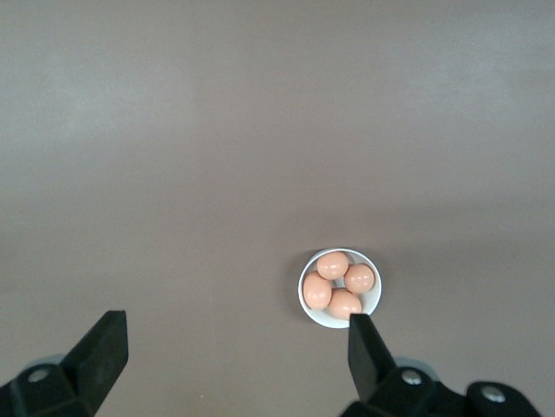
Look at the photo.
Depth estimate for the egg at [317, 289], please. Depth: 53.6 cm.
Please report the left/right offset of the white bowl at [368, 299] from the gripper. That's 16.3 cm right.
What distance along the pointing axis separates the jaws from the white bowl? Estimated 36.5 cm.
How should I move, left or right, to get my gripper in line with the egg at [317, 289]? Pretty sure it's right.
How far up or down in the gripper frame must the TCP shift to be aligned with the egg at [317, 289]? Move 13.2 cm down.
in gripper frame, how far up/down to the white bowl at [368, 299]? It's 15.0 cm down in the gripper's frame.
